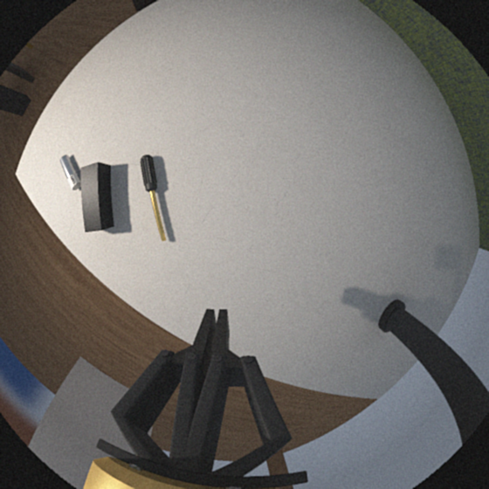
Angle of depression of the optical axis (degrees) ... 75°
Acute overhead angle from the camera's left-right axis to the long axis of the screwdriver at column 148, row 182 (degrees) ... 79°
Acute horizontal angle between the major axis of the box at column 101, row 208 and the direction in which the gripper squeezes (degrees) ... 89°
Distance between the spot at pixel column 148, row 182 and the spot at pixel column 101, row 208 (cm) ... 7 cm
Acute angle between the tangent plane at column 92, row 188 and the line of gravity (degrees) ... 90°
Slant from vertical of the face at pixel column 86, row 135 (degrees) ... 90°
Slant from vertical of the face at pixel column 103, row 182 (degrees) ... 0°
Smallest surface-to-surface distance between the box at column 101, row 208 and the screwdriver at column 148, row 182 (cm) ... 5 cm
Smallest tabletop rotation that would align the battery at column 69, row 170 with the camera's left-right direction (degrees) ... 55°
